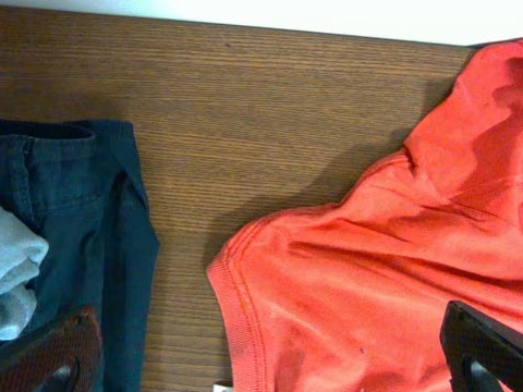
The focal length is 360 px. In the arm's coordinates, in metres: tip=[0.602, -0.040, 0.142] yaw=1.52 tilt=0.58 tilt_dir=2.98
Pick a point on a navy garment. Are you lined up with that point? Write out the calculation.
Navy garment: at (58, 170)
Spot straight below the gripper: (256, 273)
Gap right in the picture ≈ -0.108 m
Gap up in the picture ≈ 0.058 m
Picture right, in the arm's axes = (cos(yaw), sin(yaw)) = (cos(1.52), sin(1.52)) = (0.051, 0.999)
Picture up, in the arm's axes = (-sin(yaw), cos(yaw)) = (-0.999, 0.051)
Move = gap right · picture right + gap up · picture up = -0.108 · (0.051, 0.999) + 0.058 · (-0.999, 0.051) = (-0.063, -0.105) m
New position = tip + move = (0.602, -0.040) + (-0.063, -0.105) = (0.539, -0.145) m
Length of the move = √((-0.063)² + (-0.105)²) = 0.122 m
Lined up (within 0.02 m)? 0.122 ≥ 0.02, so no
